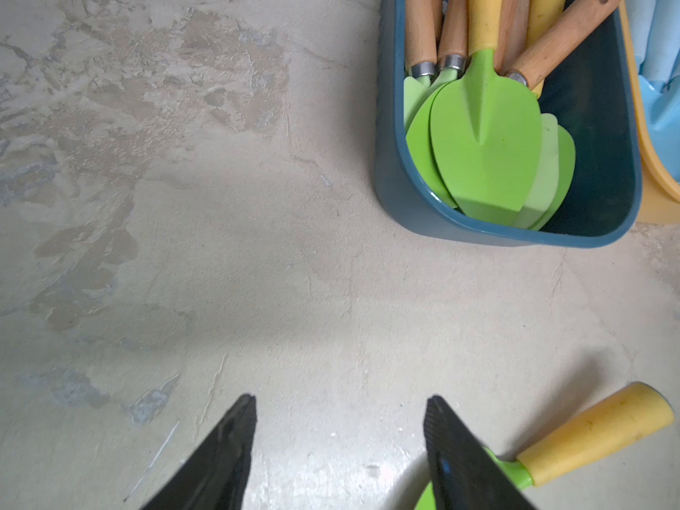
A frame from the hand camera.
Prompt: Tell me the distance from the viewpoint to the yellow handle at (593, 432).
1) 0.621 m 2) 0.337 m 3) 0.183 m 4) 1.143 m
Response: 3)

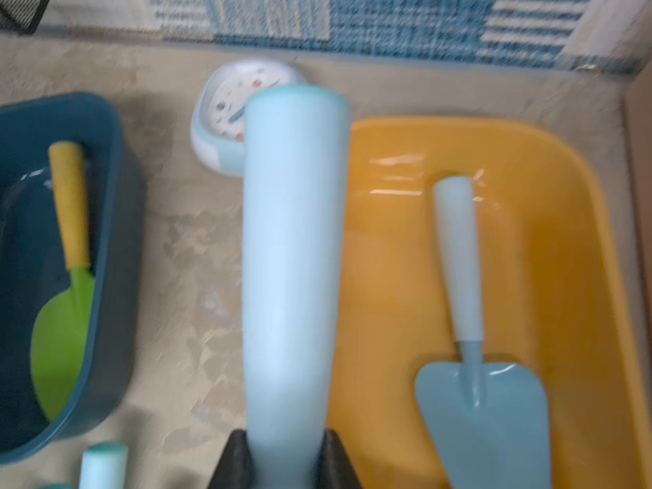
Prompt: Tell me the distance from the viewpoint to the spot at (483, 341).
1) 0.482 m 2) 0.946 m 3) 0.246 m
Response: 3)

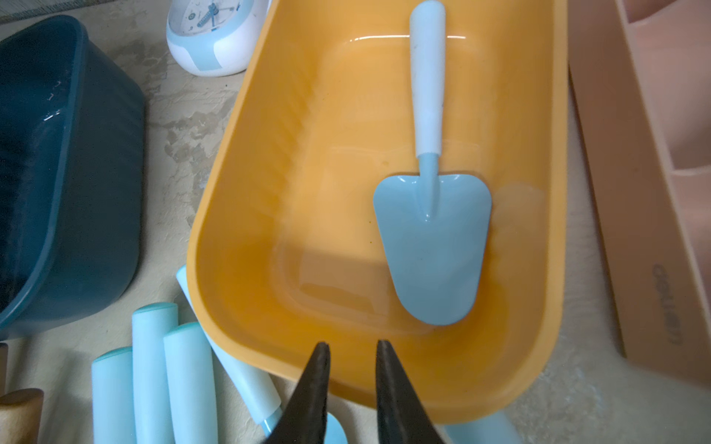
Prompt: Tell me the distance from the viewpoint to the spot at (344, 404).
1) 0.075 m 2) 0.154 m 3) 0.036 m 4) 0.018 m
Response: 2)

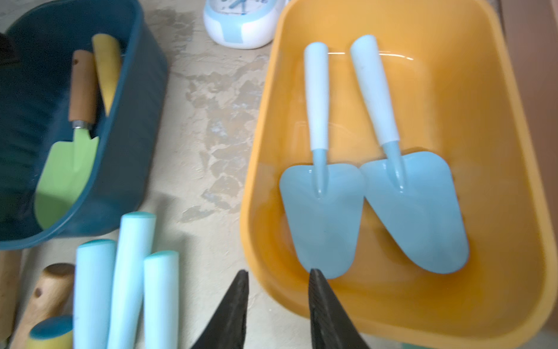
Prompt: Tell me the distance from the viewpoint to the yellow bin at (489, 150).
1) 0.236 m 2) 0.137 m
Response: 2)

